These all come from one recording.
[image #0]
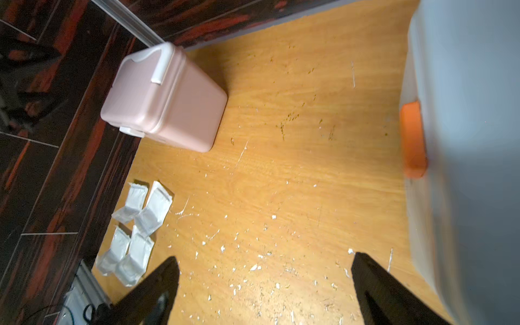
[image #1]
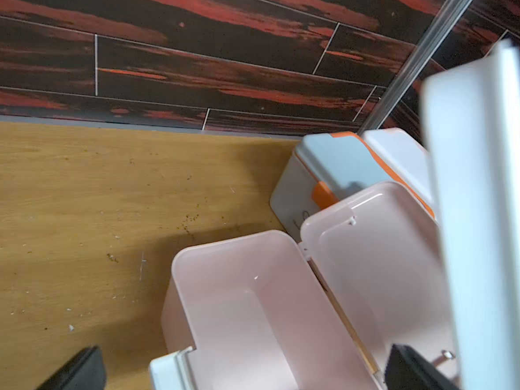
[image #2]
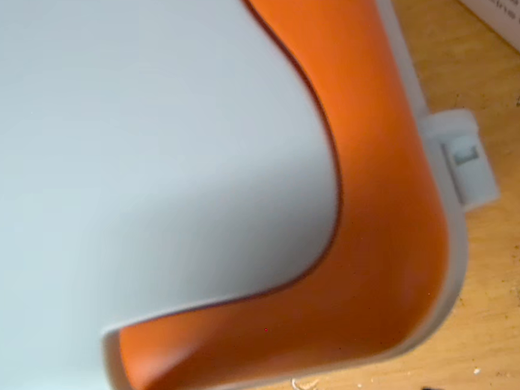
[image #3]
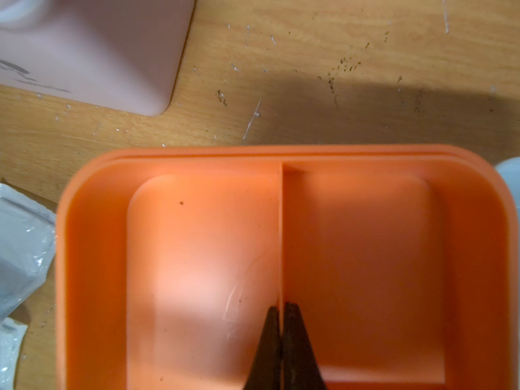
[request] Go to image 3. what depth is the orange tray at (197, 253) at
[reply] 11.5 cm
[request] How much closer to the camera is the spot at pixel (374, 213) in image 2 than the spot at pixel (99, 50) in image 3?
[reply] 7.7 cm
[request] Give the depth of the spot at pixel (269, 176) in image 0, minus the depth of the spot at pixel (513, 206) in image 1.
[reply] 20.0 cm
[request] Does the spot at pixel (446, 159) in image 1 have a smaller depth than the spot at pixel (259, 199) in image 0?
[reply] yes
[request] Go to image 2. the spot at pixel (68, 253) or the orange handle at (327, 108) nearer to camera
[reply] the orange handle at (327, 108)
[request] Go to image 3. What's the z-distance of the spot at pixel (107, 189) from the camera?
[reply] 10.3 cm
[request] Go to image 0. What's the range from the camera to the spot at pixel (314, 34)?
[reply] 36.3 cm
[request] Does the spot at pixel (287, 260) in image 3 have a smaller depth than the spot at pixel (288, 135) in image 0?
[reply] yes
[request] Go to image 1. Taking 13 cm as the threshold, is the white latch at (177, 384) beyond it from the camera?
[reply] yes
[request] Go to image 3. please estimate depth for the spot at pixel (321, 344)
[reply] 10.9 cm
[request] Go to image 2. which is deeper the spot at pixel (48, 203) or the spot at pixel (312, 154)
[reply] the spot at pixel (48, 203)
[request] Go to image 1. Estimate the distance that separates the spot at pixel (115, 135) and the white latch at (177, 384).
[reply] 45.6 cm
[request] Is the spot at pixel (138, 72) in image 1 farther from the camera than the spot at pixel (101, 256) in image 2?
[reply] yes
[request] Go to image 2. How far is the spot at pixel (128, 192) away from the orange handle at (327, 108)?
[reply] 5.2 cm
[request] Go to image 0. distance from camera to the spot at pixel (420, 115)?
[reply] 12.4 cm
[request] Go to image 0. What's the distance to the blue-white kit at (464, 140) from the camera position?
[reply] 9.8 cm
